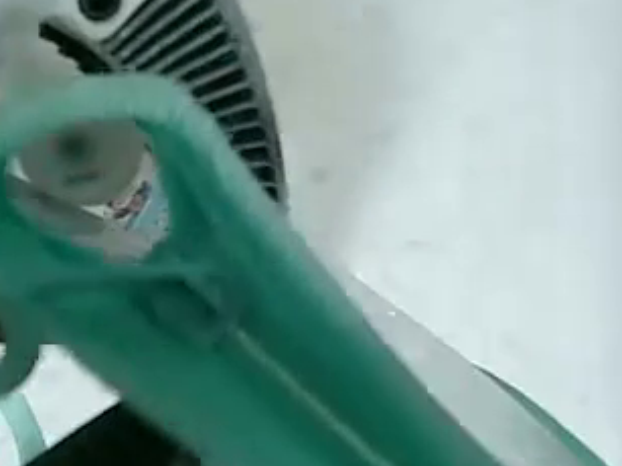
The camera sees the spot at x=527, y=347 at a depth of 36.3cm.
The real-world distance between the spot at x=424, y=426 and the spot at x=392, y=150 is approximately 21.9cm.
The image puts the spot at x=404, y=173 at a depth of 33.4cm.
